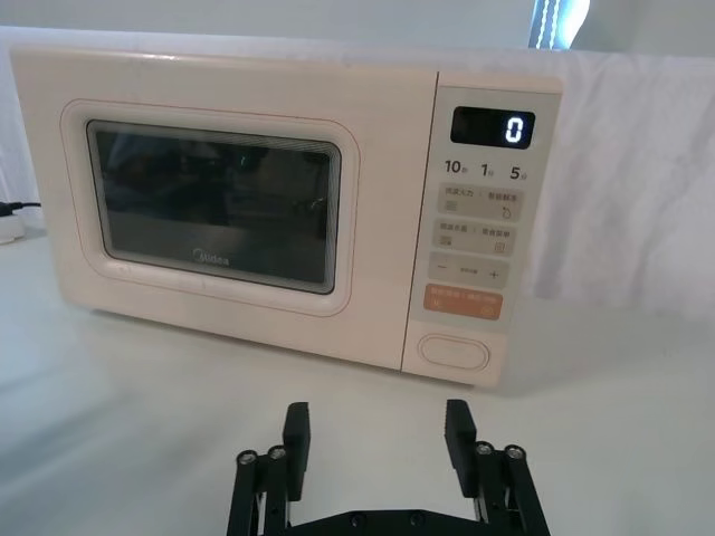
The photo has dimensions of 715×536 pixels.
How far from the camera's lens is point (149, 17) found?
79.3cm

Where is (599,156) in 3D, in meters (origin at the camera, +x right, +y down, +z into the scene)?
(0.328, -0.154, 0.590)

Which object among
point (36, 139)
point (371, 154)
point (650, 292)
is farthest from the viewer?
point (650, 292)

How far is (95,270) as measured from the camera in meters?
0.412

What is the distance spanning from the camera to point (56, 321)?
42.9 centimetres

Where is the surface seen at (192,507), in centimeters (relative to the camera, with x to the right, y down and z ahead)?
(-9.8, 14.1, 26.0)

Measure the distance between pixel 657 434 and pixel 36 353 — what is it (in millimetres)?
527

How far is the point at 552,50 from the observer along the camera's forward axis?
1.840 ft

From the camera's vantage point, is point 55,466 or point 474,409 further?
point 474,409

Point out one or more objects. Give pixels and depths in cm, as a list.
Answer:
- button (454, 351): 35.9 cm

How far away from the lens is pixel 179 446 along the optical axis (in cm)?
30.2

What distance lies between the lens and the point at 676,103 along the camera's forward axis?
55.1cm

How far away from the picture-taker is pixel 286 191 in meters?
0.346

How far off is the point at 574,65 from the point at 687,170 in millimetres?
204

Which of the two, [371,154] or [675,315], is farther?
[675,315]

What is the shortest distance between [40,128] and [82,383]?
0.215m

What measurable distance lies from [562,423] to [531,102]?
0.817 feet

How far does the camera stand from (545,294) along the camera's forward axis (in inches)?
26.43
